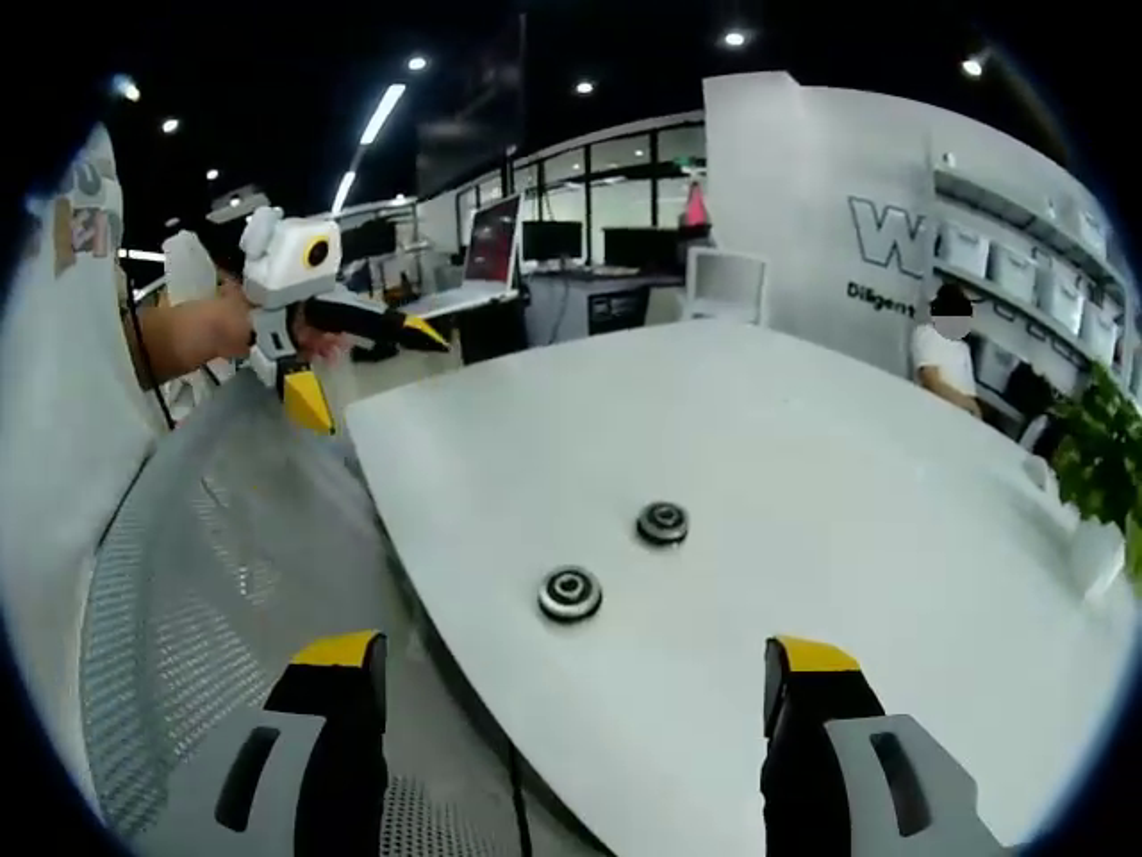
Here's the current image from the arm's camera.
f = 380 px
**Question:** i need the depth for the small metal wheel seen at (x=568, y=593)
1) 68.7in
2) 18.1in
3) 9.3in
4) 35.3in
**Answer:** 3)

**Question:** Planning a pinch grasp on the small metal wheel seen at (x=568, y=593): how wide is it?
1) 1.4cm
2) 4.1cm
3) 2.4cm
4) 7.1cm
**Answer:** 2)

